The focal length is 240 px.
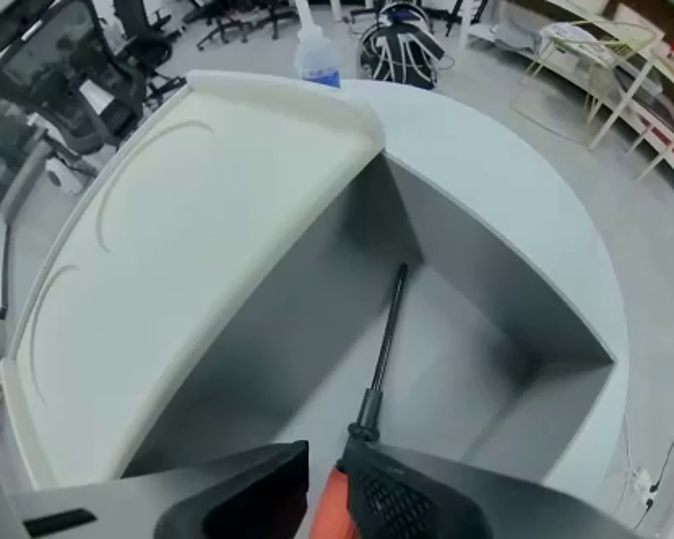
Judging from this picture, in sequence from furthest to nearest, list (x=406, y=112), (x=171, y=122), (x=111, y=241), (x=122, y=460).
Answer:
(x=406, y=112), (x=171, y=122), (x=111, y=241), (x=122, y=460)

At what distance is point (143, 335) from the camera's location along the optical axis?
0.07 meters

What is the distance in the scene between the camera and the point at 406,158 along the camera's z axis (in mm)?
163

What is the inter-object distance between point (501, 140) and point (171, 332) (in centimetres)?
23.2

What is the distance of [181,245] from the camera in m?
0.09

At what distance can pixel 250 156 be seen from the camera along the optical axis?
0.10 meters

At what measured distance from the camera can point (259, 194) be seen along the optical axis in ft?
0.28

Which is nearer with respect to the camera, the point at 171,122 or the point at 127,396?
the point at 127,396

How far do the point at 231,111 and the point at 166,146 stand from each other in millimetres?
41

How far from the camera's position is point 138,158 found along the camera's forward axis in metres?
0.12

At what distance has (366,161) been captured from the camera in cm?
8.7

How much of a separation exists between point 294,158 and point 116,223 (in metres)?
0.10

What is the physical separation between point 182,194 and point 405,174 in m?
0.09

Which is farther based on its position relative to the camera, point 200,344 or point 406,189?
point 406,189

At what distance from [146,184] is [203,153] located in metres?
0.04

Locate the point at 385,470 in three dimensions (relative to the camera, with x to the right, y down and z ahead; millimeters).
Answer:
(18, 69, 67)

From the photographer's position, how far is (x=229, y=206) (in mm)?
86

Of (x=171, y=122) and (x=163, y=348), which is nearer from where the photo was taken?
(x=163, y=348)

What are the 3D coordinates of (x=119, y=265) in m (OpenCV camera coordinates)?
(-0.098, -0.007, 0.090)

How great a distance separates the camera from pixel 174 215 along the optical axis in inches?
3.65

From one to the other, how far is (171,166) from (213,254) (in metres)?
0.07

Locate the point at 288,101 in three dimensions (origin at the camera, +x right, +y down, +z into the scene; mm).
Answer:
(-20, -74, 100)

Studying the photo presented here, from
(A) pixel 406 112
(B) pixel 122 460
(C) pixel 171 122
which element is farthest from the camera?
(A) pixel 406 112
